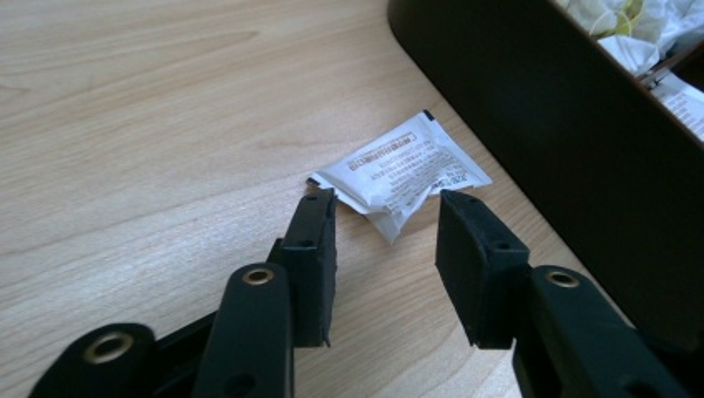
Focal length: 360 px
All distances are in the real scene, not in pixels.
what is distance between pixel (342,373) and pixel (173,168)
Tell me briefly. Somewhere around 0.093 m.
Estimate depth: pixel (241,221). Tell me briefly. Looks like 0.128 m.
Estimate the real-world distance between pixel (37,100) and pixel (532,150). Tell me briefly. About 0.189 m apart.
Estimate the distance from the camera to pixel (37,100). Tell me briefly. The camera is 0.131 m from pixel (37,100).
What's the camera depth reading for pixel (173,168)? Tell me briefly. That's 0.131 m.
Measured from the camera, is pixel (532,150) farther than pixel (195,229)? yep
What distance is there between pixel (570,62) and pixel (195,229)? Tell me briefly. Around 0.138 m.
